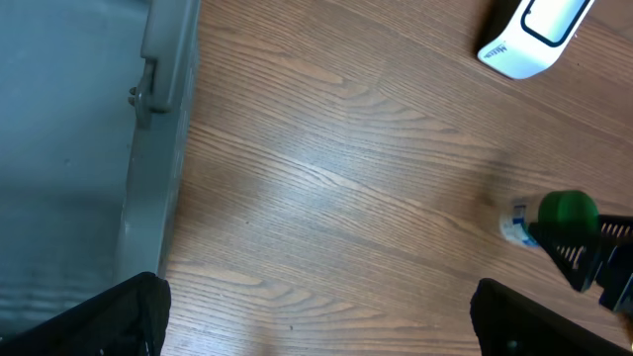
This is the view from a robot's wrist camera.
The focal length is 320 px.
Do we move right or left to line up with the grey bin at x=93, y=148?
left

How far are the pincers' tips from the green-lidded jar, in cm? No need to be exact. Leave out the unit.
38

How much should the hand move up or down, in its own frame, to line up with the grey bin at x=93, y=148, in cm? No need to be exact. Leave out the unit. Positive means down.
6

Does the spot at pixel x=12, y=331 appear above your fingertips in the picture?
no

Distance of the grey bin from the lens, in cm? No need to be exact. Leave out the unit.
36

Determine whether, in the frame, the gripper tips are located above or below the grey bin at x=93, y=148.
below

